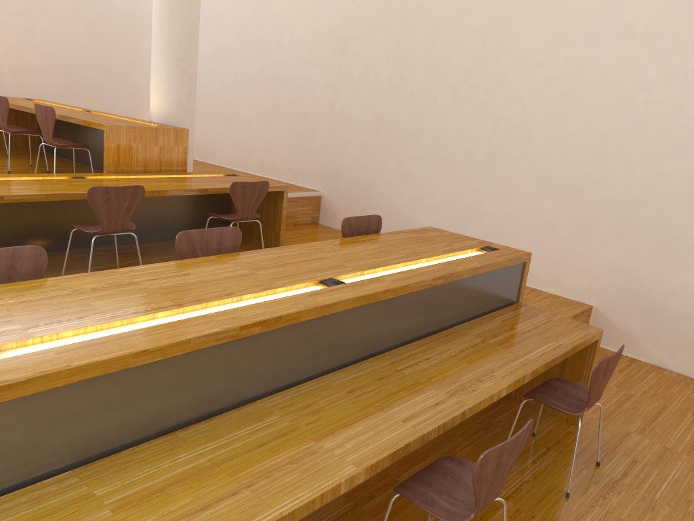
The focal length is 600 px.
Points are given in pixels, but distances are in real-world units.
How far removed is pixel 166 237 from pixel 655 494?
4.17m

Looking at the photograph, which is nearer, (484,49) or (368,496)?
(368,496)

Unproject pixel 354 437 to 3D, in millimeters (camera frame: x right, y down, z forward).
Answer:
(24, 592, 2017)

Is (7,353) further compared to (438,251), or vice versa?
(438,251)

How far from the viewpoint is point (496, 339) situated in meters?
3.07

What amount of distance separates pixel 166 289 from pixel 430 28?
4278 millimetres

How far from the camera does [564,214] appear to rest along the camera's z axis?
4.98 meters

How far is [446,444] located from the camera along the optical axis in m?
3.18

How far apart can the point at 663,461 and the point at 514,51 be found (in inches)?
134

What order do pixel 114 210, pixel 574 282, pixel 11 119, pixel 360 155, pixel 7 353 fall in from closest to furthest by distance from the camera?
pixel 7 353, pixel 114 210, pixel 574 282, pixel 360 155, pixel 11 119

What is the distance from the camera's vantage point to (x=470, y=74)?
5388 millimetres

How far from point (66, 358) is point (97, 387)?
4.7 inches

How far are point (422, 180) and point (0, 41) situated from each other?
545 cm

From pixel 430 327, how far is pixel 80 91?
6992 millimetres

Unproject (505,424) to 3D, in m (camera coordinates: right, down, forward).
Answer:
(0.92, 0.94, 3.47)

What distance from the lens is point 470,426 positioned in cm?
340

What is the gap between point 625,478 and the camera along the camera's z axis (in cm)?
306

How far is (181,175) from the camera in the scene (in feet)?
17.0

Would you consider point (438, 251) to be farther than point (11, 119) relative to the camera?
No

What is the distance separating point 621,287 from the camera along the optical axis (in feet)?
15.5

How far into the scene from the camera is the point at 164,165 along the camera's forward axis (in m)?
5.23

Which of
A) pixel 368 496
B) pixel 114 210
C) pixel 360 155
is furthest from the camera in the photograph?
pixel 360 155

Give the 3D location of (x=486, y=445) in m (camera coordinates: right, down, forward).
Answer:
(0.75, 0.99, 3.22)
